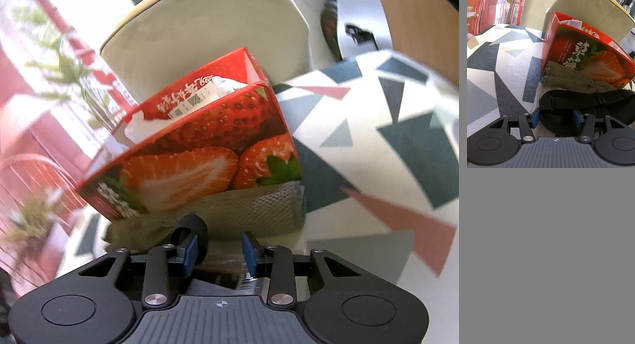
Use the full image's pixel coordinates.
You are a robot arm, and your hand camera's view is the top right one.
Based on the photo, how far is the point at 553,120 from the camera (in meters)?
0.146

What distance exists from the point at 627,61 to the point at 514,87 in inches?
11.37

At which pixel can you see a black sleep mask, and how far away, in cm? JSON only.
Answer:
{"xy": [590, 102], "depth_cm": 17.8}

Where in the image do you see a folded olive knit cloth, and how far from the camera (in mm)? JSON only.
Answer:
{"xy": [569, 78], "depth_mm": 204}

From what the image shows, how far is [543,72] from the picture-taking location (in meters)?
0.233

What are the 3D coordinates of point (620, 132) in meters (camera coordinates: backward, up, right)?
(-0.052, -0.037, 0.053)

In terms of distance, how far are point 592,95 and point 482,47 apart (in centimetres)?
33.9

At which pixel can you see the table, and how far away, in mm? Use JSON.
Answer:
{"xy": [494, 64], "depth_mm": 206}

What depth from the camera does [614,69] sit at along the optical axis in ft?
0.729

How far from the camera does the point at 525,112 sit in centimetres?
16.1

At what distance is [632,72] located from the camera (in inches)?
8.91

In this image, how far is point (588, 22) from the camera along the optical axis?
0.368 metres

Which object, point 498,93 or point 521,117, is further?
point 498,93

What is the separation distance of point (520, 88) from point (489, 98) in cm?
6.7

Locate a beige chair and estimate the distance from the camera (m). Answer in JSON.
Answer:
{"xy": [597, 16], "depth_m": 0.324}

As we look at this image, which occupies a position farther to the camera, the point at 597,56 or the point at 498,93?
the point at 597,56

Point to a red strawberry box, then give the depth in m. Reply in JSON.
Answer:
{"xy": [590, 51], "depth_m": 0.186}

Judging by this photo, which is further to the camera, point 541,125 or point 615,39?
point 615,39

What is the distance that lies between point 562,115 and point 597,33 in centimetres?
39.0

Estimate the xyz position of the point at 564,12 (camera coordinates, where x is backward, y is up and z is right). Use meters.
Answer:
(-0.356, 0.335, 0.057)

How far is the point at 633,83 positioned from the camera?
1.459 ft

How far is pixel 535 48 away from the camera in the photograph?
1.006 ft
